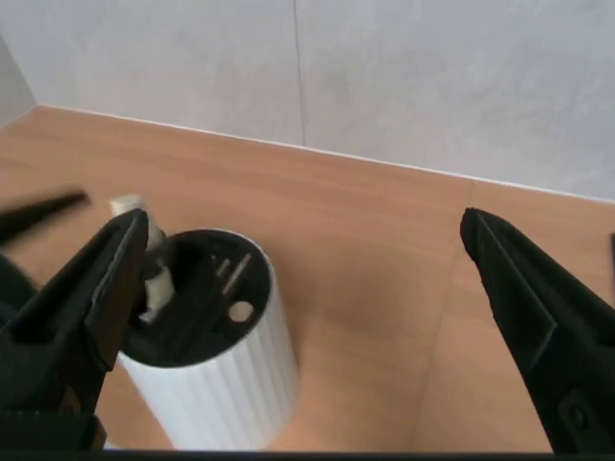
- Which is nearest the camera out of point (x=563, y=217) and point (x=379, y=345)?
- point (x=379, y=345)
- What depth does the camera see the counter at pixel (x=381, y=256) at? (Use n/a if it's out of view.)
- approx. 0.594m
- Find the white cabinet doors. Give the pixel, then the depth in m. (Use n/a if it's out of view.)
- n/a
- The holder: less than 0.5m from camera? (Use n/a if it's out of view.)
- yep
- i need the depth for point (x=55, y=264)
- approx. 0.601m
